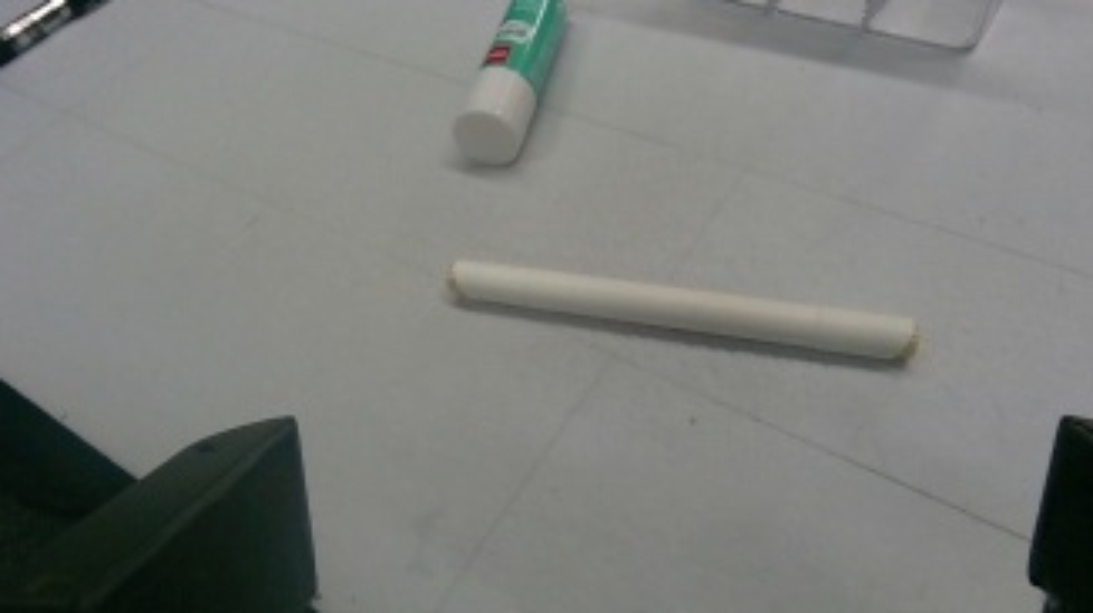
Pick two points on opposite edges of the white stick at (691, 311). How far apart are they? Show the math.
True span ≈ 14.7 cm
Opposite edges: (449, 278), (918, 342)
Apparent span = √((918 − 449)² + (342 − 278)²) = 473 px
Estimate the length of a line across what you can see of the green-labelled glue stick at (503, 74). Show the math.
True span ≈ 2.4 cm
Opposite edges: (483, 67), (542, 89)
Apparent span = √((542 − 483)² + (89 − 67)²) = 63 px
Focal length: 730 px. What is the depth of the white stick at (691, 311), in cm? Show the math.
Depth = focal length × true span / apparent span = 730 × 14.7 / 473 = 22.7 cm
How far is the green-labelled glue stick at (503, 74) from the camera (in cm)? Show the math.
Depth = focal length × true span / apparent span = 730 × 2.4 / 63 = 27.8 cm
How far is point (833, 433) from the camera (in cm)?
20.8
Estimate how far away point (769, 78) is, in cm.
29.1
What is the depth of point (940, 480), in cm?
19.7
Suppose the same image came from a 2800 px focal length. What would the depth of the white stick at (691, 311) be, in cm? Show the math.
Depth = focal length × true span / apparent span = 2800 × 14.7 / 473 = 87.0 cm
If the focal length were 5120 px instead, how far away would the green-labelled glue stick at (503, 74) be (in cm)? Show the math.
Depth = focal length × true span / apparent span = 5120 × 2.4 / 63 = 195.0 cm
